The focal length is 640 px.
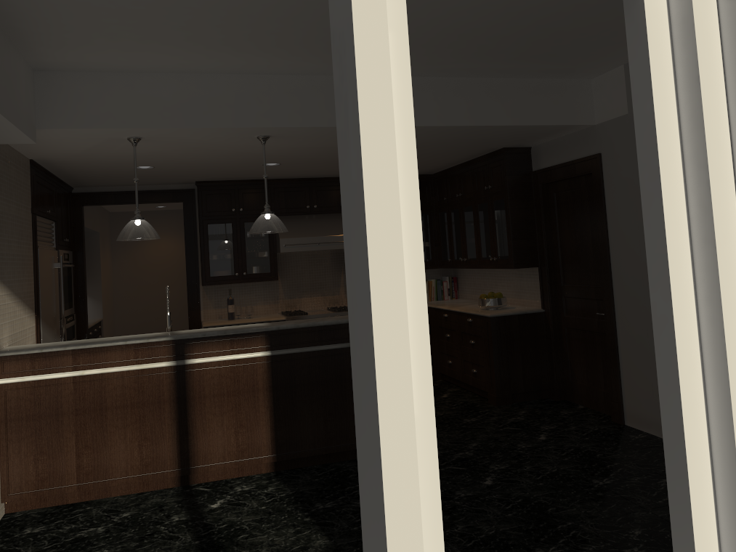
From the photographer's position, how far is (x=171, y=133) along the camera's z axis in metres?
4.76

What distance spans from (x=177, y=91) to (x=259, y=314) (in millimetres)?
3994

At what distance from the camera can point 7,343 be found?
15.3ft

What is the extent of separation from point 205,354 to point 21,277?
5.52 ft

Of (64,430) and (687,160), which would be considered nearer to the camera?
(687,160)

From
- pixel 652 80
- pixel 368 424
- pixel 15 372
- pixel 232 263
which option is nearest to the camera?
pixel 368 424

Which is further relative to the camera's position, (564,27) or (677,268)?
(564,27)

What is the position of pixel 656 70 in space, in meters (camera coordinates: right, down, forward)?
(0.61, -0.44, 1.33)

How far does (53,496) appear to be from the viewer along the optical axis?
4.57 m

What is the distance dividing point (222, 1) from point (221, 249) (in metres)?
4.63

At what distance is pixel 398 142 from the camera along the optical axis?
3.81 ft

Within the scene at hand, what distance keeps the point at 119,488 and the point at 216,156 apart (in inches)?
115

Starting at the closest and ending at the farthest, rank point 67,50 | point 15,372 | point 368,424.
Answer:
point 368,424
point 67,50
point 15,372

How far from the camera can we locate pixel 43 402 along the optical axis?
4.48m

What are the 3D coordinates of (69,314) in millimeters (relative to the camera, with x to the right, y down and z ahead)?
(-3244, 417, 7039)

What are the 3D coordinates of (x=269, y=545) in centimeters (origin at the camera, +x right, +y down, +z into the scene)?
(-55, 150, 373)

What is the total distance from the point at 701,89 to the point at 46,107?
4301mm

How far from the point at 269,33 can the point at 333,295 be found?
15.9 feet

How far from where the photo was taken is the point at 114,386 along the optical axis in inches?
181

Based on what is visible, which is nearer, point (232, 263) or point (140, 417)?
point (140, 417)

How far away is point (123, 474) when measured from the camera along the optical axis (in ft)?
15.2

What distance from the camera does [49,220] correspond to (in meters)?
6.27

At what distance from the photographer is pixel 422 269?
1.18 m
